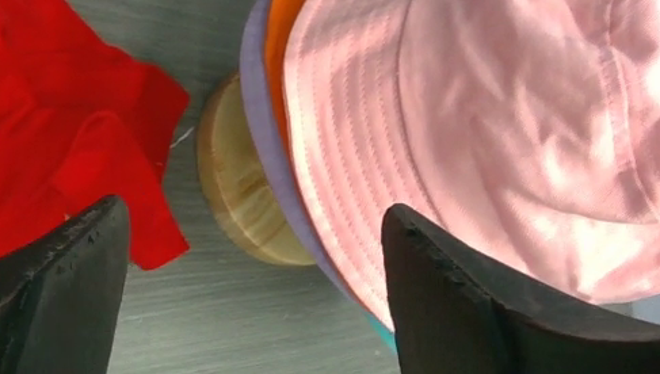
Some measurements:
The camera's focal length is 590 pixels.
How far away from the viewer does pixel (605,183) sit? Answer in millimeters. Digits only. 225
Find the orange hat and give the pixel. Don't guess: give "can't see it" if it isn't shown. (293,6)
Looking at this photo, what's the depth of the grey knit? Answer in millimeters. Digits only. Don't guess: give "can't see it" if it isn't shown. can't see it
